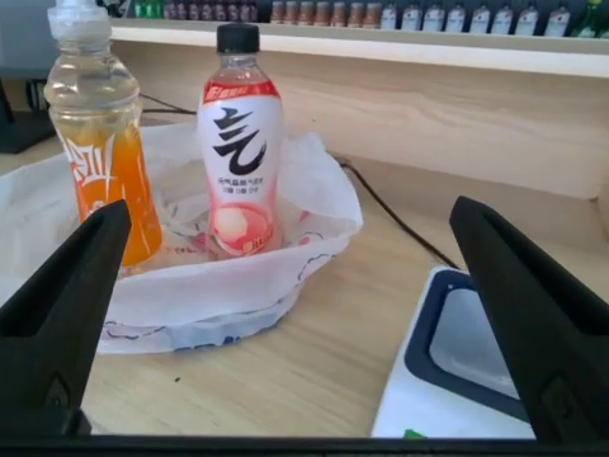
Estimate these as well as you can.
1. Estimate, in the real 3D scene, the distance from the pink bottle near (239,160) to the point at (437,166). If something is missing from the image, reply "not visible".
37 cm
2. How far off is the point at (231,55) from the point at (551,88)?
38 cm
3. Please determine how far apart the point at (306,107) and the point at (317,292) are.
34 cm
